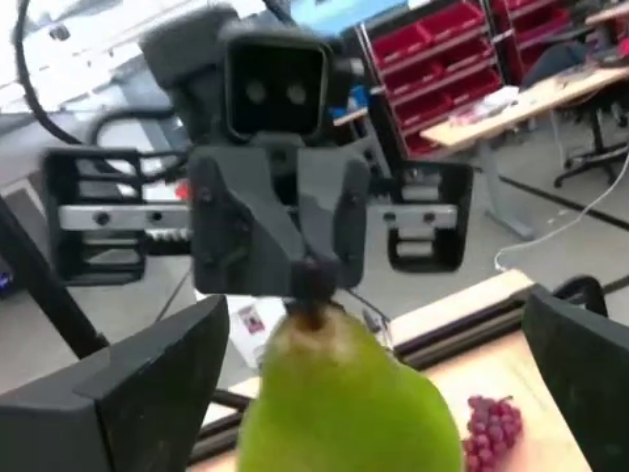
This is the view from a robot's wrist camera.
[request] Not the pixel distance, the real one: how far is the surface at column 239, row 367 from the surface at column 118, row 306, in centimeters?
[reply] roughly 252.6 centimeters
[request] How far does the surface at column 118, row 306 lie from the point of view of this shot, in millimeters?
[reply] 4609 millimeters or so.
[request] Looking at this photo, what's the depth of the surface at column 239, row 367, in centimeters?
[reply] About 267.5 centimeters from the camera.
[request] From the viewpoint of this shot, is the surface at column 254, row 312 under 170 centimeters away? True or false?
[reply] false
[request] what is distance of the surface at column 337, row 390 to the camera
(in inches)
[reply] Close to 4.4 inches.
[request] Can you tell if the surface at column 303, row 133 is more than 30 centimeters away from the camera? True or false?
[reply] false
